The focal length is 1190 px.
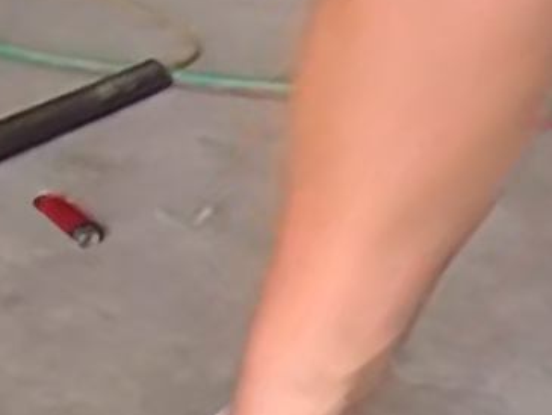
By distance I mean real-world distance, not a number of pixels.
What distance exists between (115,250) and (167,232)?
0.052 meters

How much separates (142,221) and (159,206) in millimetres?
25

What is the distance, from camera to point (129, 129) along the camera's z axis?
110.2cm

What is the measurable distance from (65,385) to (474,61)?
464 millimetres

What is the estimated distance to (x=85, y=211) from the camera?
95.3 cm

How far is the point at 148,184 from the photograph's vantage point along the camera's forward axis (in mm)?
1005

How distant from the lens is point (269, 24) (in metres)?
1.408

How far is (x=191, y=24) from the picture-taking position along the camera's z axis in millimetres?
1420

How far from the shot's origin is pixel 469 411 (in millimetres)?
773

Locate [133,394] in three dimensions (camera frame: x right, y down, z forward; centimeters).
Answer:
(-9.1, 12.0, 75.4)

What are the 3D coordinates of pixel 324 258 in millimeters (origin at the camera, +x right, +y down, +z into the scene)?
(17, 18, 418)

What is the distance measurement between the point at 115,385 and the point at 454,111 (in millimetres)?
439

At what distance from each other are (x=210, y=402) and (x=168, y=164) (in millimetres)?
336

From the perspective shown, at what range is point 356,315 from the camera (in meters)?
0.430

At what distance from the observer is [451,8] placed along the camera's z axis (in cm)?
36.0

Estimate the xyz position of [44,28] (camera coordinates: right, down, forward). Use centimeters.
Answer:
(-27.1, -21.0, 139.4)

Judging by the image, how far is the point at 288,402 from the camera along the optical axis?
1.481 ft
